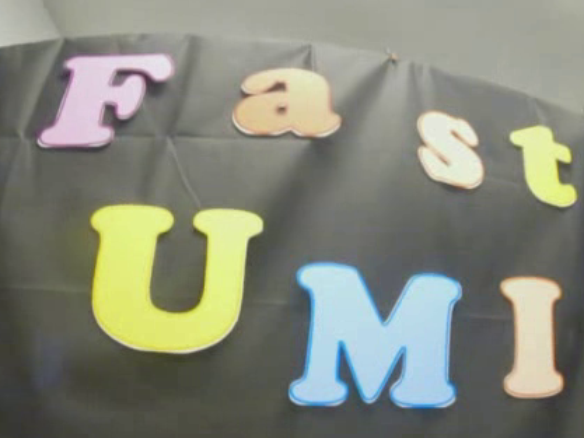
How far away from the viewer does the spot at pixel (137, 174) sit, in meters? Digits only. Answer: 0.956
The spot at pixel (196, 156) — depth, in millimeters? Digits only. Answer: 994
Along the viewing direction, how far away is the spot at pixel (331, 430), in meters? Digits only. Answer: 0.815
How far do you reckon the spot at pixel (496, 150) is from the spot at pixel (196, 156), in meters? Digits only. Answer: 0.788
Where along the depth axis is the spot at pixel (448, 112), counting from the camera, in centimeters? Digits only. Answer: 117.0
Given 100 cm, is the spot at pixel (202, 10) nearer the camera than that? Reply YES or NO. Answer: NO
